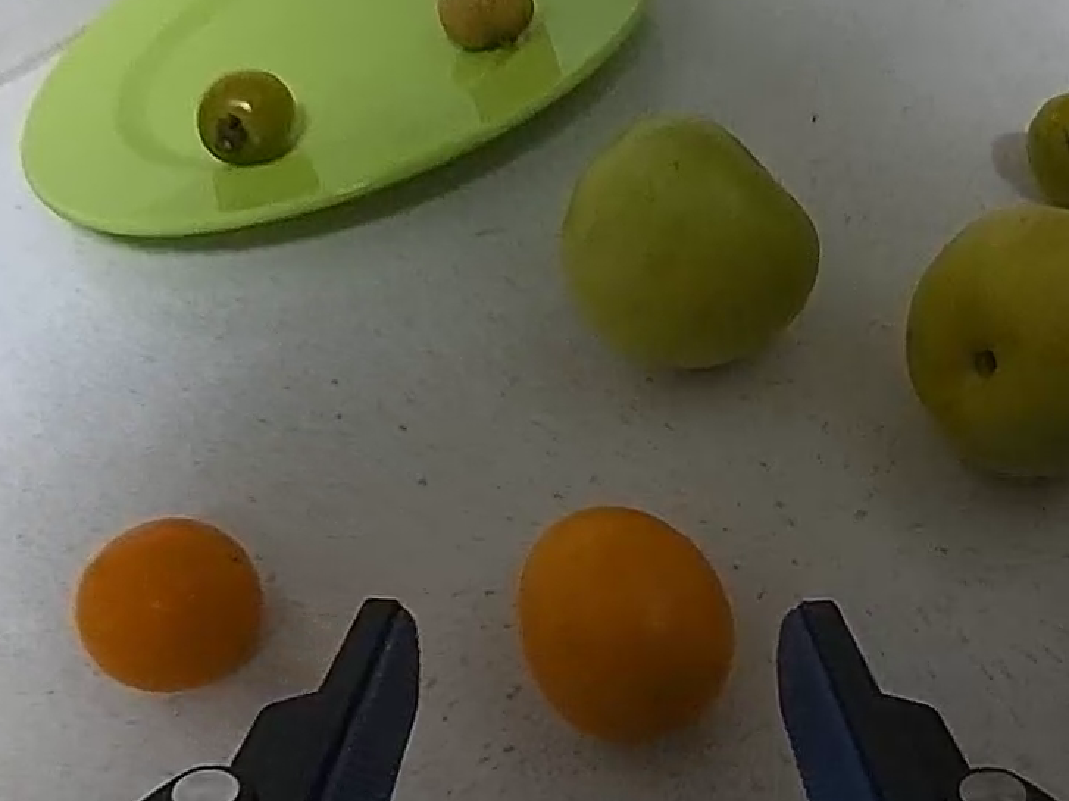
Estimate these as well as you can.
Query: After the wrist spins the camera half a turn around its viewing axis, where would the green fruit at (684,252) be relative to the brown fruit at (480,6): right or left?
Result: Left.
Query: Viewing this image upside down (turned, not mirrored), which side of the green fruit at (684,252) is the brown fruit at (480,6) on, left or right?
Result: Right.
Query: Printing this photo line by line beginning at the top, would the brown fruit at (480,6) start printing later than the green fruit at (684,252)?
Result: No.
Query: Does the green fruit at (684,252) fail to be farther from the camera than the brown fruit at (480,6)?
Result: Yes.
